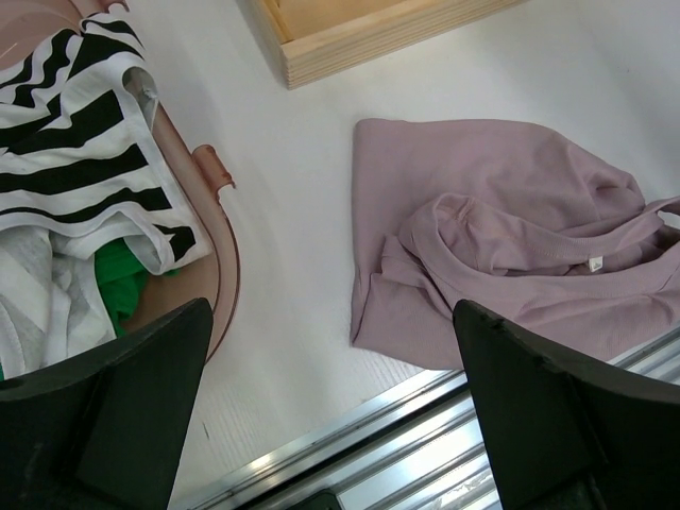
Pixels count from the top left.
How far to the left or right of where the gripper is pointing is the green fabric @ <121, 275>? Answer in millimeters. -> About 172 millimeters to the left, I think.
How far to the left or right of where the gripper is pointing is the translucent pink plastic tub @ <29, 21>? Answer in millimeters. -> About 293 millimeters to the left, I think.
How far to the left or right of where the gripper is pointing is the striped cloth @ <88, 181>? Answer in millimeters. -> About 193 millimeters to the left, I think.
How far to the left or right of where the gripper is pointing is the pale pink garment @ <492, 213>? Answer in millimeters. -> About 142 millimeters to the right, I think.
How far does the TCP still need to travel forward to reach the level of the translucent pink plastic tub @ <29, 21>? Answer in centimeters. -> Approx. 33.5 centimeters.
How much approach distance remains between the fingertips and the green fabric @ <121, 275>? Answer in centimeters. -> Close to 11.6 centimeters.
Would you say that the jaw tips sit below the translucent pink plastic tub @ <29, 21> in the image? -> Yes.
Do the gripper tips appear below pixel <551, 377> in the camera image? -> No.
